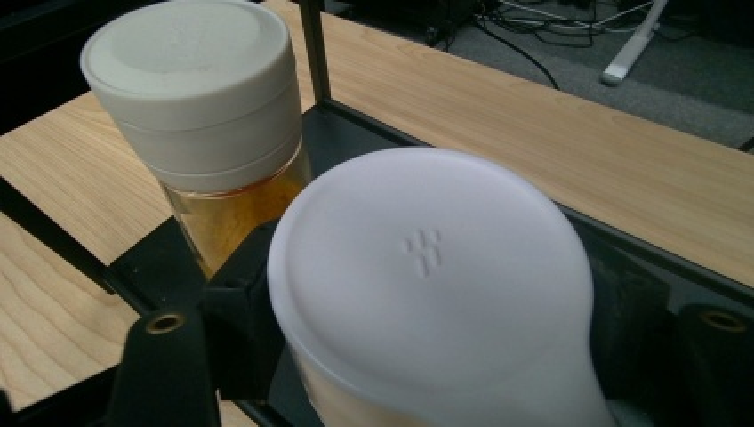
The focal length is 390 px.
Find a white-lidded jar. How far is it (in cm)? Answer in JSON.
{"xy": [189, 61], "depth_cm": 10.1}
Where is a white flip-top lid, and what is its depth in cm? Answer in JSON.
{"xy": [427, 269], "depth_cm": 5.8}
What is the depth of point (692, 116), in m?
1.31
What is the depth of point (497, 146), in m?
0.30
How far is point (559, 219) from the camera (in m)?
0.06
